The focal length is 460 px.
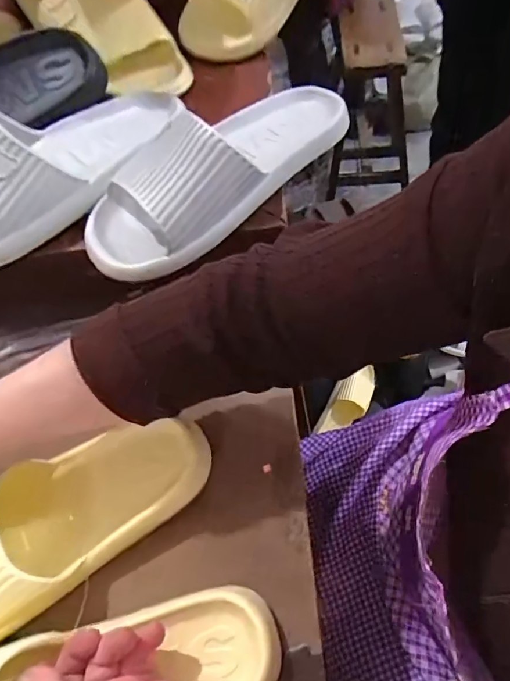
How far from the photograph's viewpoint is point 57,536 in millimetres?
357

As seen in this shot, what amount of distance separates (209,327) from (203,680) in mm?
228

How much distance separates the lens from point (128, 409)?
1.039 ft

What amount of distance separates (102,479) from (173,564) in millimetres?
84

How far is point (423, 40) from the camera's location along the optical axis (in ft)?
5.50

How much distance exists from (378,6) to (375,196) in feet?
1.52

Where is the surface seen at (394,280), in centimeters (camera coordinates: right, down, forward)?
(7.2, -2.8, 22.7)

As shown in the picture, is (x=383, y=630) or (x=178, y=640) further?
(x=383, y=630)

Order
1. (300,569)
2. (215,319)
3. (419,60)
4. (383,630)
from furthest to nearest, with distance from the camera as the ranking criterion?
1. (419,60)
2. (383,630)
3. (300,569)
4. (215,319)

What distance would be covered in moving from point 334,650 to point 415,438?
245 mm

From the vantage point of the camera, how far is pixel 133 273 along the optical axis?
0.40 m

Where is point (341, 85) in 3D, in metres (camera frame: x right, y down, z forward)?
(0.300, -0.799, 1.563)

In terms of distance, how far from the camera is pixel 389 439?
524mm

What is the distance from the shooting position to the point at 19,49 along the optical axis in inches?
20.08

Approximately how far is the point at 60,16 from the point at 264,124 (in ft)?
0.79

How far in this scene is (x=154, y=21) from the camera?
0.56m

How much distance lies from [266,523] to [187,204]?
0.25 meters

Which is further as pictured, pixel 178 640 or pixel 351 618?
pixel 351 618

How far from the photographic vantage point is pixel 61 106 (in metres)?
0.53

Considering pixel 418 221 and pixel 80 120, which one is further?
pixel 80 120

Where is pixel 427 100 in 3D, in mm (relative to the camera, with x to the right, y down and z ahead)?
(648, -855, 1713)

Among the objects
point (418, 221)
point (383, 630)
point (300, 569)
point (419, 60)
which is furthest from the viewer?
point (419, 60)

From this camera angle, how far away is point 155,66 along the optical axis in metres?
0.54
